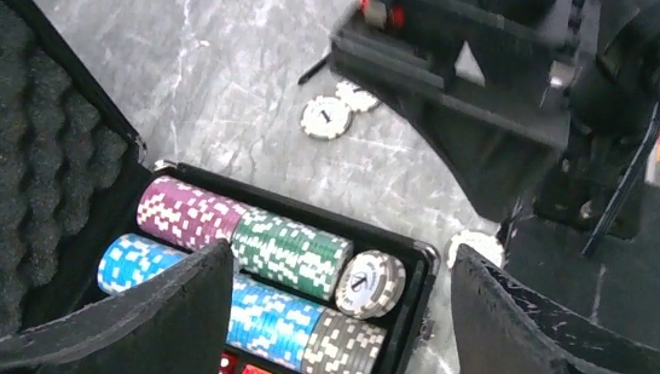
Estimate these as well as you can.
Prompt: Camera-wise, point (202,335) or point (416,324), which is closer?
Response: Point (202,335)

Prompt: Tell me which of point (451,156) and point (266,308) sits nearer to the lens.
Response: Point (451,156)

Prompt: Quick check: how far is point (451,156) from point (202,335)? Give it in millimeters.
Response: 156 mm

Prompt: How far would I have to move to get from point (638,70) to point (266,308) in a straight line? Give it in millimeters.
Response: 248 mm

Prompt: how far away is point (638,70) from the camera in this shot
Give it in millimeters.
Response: 280 mm

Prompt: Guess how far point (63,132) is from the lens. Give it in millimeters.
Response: 310 mm

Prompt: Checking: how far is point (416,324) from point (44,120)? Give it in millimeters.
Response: 234 mm

